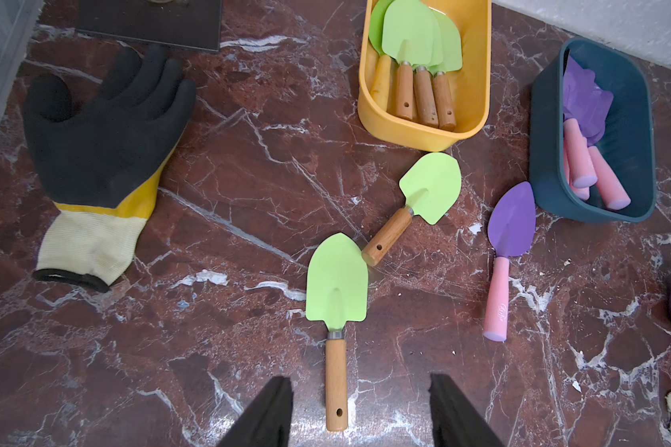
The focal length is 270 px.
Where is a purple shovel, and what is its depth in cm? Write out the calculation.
Position in the image: (513, 216)
Endpoints: (484, 335), (522, 182)
Span in pixels = √((522 − 484)² + (335 − 182)²) = 158 px
Real span ≈ 21.1 cm
Distance from the camera = focal length × real span ÷ span in pixels = 270 × 21.1 ÷ 158 = 36.1 cm
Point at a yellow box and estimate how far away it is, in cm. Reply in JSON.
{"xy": [476, 63], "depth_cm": 35.8}
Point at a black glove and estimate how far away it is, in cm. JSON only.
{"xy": [102, 151], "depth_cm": 25.6}
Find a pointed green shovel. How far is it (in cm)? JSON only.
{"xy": [338, 276], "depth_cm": 31.7}
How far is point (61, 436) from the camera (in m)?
0.24
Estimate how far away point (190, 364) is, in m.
0.27
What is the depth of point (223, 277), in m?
0.29
